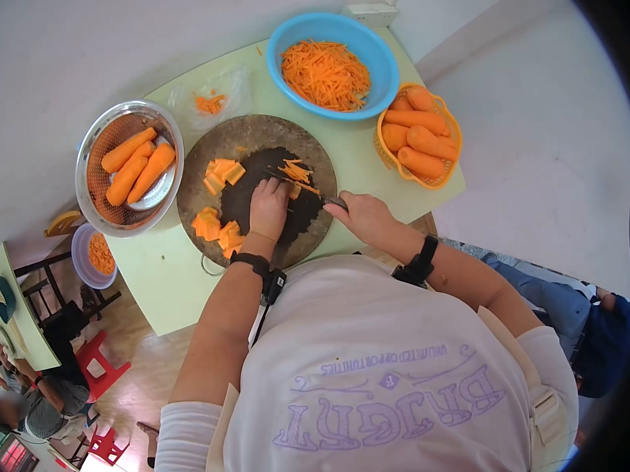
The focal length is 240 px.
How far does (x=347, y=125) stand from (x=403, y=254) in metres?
0.367

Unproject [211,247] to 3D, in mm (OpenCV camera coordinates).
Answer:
(-219, 26, 481)

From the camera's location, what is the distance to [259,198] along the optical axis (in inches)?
16.96

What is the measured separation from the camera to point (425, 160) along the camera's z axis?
46.4 centimetres

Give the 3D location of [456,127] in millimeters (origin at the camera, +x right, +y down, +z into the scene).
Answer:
(376, -269, 497)

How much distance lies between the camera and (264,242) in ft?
1.373

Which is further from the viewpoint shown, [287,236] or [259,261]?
[287,236]

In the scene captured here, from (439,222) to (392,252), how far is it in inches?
42.58

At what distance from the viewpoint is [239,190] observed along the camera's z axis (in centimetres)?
47.5

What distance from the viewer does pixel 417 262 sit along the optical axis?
34.7 centimetres

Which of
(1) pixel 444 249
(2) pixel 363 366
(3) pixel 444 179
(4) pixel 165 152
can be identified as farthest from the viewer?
(3) pixel 444 179

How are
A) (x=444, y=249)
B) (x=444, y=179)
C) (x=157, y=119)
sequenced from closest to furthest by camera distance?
1. (x=444, y=249)
2. (x=157, y=119)
3. (x=444, y=179)

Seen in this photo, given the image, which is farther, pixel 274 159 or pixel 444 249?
pixel 274 159

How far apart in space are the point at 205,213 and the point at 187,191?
0.073 metres

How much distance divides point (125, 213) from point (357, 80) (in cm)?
63.3

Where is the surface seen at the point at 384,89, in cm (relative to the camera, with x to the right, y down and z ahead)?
(17.0, -32.9, 46.5)

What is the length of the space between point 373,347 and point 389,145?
0.415 meters

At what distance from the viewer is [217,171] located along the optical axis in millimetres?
448

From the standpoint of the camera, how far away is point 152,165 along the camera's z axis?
1.383 feet

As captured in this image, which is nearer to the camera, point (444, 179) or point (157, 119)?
point (157, 119)

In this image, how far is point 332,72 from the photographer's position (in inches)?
16.11

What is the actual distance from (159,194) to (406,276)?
21.53 inches

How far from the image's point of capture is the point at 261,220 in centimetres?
43.2
